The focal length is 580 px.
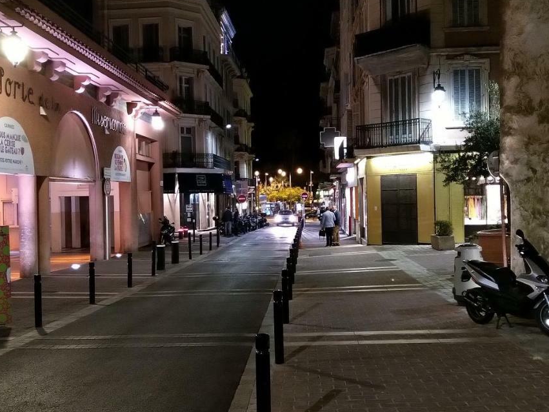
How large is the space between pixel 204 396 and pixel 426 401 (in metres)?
2.25

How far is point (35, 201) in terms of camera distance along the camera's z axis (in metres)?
16.8

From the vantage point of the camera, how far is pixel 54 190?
24477mm

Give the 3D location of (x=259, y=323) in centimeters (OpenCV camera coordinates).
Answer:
(-27, 202, 1007)

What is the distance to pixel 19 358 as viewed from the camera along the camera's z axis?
7958 mm

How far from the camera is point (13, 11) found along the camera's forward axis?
13.1m

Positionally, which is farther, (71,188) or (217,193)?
(217,193)

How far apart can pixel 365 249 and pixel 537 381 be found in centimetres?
1811

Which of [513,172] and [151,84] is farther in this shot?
[151,84]

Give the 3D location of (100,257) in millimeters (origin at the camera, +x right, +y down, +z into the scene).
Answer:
(-6357, 1903, 21512)

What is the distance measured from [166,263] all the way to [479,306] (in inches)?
546

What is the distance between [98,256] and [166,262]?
101 inches

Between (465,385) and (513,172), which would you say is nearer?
(465,385)

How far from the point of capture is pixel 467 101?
23.4 meters

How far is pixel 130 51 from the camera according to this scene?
41.8m

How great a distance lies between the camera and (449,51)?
23.0 meters

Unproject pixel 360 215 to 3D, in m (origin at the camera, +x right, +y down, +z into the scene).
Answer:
(4.26, 0.46, 28.93)

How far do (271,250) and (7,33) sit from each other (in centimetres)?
1502

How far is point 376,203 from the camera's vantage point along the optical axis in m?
25.5

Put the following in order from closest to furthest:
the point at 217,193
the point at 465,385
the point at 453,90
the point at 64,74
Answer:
the point at 465,385, the point at 64,74, the point at 453,90, the point at 217,193

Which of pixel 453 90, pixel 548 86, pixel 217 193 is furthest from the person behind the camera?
pixel 217 193

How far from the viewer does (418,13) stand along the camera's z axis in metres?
23.3

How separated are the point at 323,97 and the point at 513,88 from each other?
60946mm
